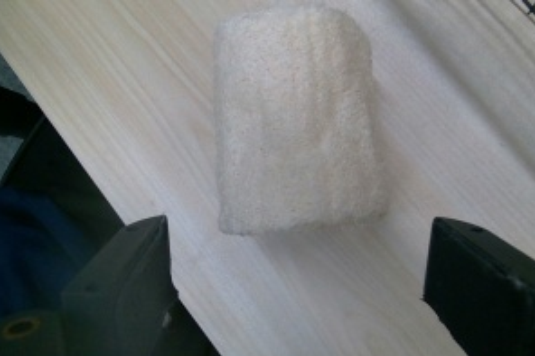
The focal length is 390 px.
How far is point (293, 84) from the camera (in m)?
0.129
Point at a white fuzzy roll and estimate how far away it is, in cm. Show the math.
Pixel: (299, 163)
Opposite edges: (216, 127), (370, 108)
Size in pixels = √((370 - 216)² + (127 - 108)²) = 155 px
Actual size ≈ 5.5 cm
Depth = focal length · actual size / size in pixels = 390 · 5.5 / 155 = 13.8 cm
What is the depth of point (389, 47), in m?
0.171
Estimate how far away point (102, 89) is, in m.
0.228
